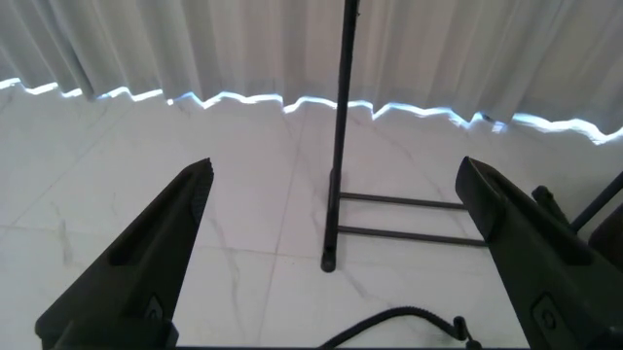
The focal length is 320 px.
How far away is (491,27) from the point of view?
121.5 centimetres

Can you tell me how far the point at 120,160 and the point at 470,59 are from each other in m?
1.47

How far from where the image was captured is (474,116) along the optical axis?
1468 millimetres

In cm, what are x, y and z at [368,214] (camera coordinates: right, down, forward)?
(19.1, 12.5, 104.5)

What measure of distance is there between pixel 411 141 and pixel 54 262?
130.8 centimetres

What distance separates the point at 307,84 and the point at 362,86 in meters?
0.26

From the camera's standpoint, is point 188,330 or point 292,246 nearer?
point 188,330

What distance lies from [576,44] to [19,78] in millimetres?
2468

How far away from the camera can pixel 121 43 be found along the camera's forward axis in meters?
1.36

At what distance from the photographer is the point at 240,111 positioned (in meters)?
1.48

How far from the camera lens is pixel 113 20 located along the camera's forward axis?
1301 millimetres

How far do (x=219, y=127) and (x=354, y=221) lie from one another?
2.409 feet

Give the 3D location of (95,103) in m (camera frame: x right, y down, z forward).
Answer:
(-1.017, -0.346, 1.474)

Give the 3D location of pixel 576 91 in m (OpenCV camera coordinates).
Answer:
(1.154, -0.369, 1.357)

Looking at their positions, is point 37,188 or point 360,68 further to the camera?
point 360,68

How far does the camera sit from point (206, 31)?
135.5cm

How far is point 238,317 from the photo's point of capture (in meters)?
0.78

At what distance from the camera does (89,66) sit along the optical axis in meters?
1.42

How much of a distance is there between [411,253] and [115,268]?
0.91m

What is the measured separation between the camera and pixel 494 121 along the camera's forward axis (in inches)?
57.30

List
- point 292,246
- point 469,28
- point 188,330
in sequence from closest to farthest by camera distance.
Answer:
point 188,330 < point 292,246 < point 469,28

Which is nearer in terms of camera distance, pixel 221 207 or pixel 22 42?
pixel 221 207

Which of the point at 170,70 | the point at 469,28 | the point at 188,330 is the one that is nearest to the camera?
the point at 188,330
